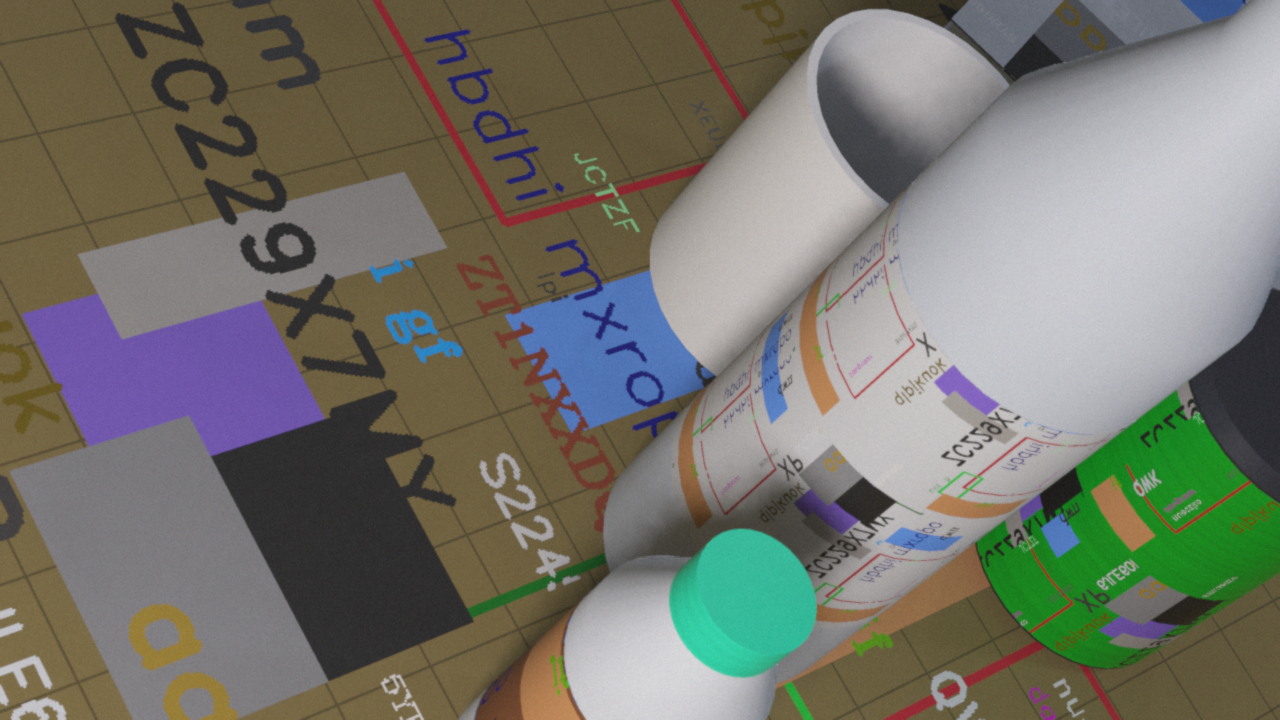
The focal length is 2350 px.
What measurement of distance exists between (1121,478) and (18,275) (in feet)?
0.985

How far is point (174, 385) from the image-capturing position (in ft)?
1.982

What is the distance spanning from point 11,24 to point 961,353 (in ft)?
0.927

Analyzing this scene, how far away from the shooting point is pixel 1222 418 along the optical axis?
2.035 ft

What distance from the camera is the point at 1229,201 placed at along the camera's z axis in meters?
0.481

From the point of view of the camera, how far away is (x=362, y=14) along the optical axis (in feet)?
2.290

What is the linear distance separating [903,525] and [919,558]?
0.019m

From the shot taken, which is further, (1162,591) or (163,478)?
(1162,591)

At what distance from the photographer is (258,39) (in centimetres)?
67.4

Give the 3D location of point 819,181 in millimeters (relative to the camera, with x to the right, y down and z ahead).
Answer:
(48, -48, 631)

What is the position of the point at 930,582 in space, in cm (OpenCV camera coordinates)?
(8.6, 6.5, 69.2)

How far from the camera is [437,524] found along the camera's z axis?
0.621m

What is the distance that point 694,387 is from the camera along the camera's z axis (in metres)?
0.686

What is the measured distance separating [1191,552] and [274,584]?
0.249 metres

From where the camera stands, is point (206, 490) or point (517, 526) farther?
point (517, 526)

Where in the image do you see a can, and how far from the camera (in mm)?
(1154,518), 644 mm

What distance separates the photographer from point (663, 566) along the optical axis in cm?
53.2

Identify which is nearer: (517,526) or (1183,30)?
(1183,30)
